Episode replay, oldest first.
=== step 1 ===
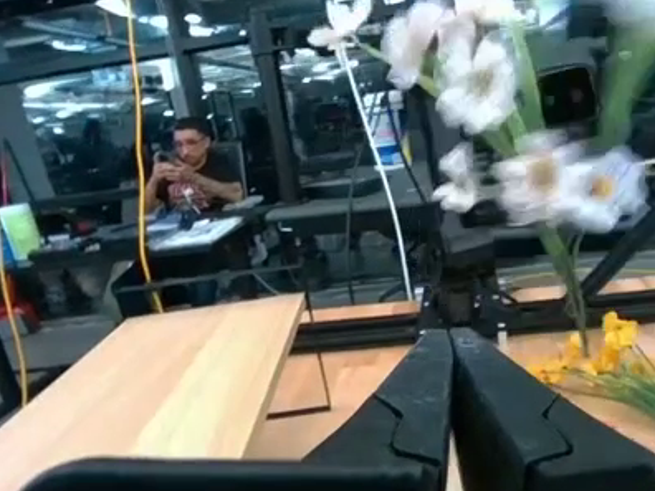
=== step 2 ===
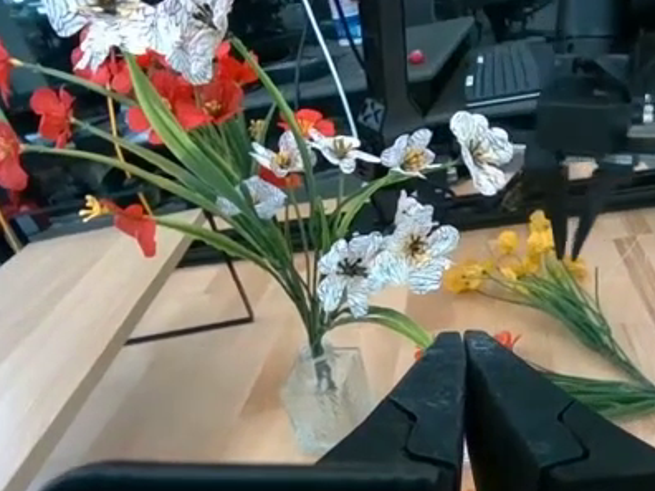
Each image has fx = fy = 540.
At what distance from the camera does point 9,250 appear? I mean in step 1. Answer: 2.27 m.
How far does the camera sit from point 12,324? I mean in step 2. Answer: 0.44 m.
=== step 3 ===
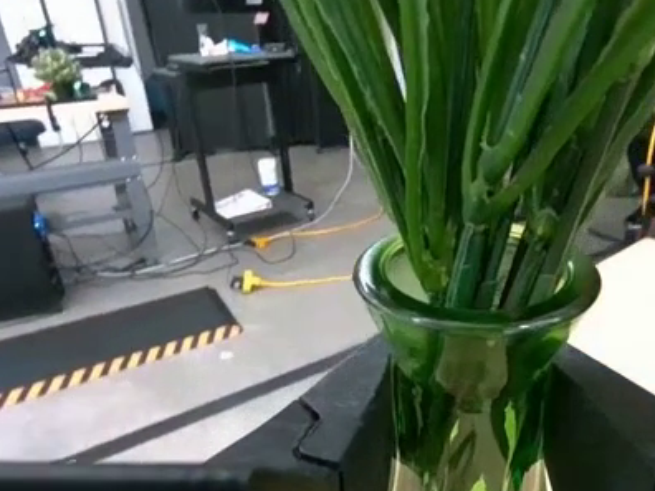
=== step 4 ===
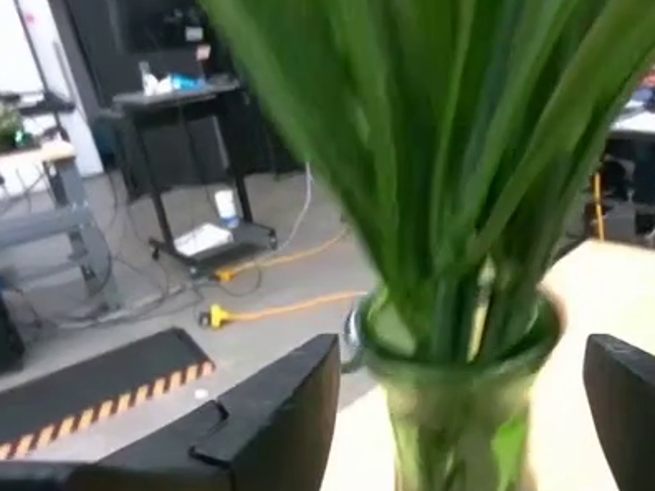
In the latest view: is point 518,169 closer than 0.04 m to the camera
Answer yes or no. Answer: No.
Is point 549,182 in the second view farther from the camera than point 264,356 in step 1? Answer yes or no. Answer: No.
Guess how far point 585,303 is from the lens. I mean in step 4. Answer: 0.32 m.
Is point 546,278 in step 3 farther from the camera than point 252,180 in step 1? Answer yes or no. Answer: No.
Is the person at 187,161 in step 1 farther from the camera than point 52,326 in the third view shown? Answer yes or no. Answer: Yes.
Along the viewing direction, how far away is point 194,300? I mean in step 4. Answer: 3.03 m.
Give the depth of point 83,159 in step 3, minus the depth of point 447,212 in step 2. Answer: 2.34 m.
